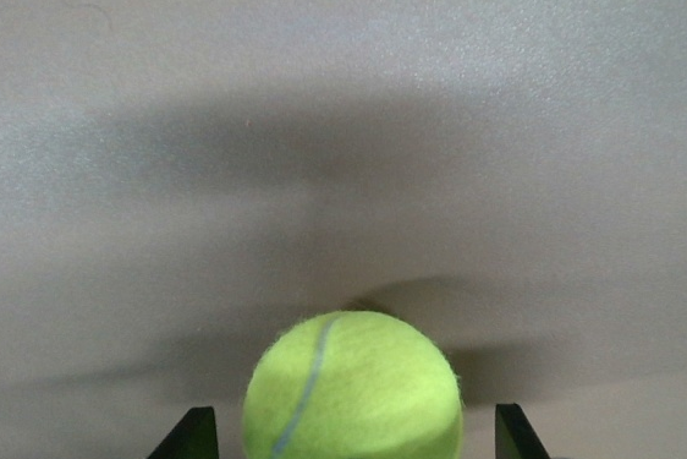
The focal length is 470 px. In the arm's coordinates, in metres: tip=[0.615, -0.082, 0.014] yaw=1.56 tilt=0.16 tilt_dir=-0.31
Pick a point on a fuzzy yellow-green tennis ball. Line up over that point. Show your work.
Fuzzy yellow-green tennis ball: at (352, 420)
Where the gripper would land: (356, 416)
Gap right in the image ~ 0.004 m
Gap up in the image ~ 0.023 m
Image right, in the arm's axes = (cos(yaw), sin(yaw)) = (cos(1.56), sin(1.56)) = (0.011, 1.000)
Image up, in the arm's axes = (-sin(yaw), cos(yaw)) = (-1.000, 0.011)
Move = gap right * image right + gap up * image up = 0.004 * (0.011, 1.000) + 0.023 * (-1.000, 0.011) = (-0.023, 0.004) m
Target = tip + move = (0.615, -0.082) + (-0.023, 0.004) = (0.592, -0.078) m
Distance to move = sqrt((-0.023)**2 + 0.004**2) = 0.023 m
Already lined up (within 0.02 m)? 0.023 >= 0.02, so no
